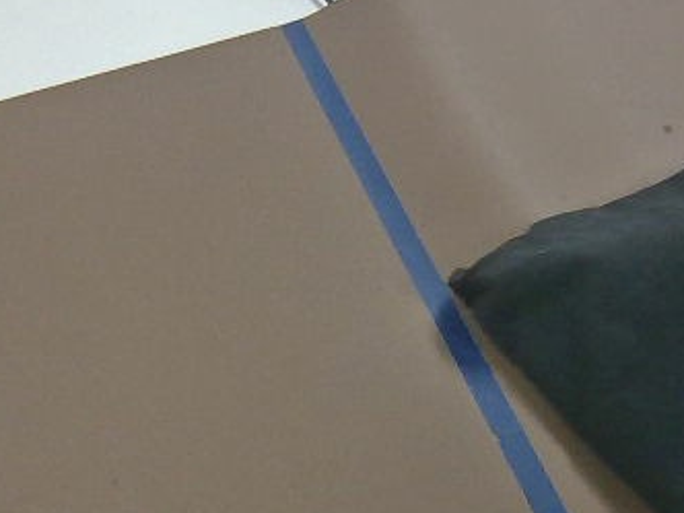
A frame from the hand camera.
From where this photo was taken, how far away is the spot at column 668, row 437?
Options: 26.5 inches | 12.2 inches
Answer:
12.2 inches
the depth at the spot at column 256, row 429?
Options: 7.6 inches | 12.6 inches | 20.8 inches
Answer:
12.6 inches
How much distance lies between the spot at column 530, row 336 and the spot at column 256, row 429, point to point?
Options: 1.8 inches | 3.9 inches
Answer:
3.9 inches
The spot at column 262, row 419 — depth?
Options: 7.1 inches | 12.6 inches
Answer:
12.6 inches
Depth estimate for the spot at column 464, row 470, please.
Options: 5.7 inches | 26.0 inches | 12.2 inches
Answer:
12.2 inches
Let me check the distance from the spot at column 470, row 483 to the spot at column 464, row 470.
Answer:
0.2 inches
Less than 18 inches from the camera: is that where the spot at column 470, row 483 is?
Options: Yes | No
Answer:
Yes
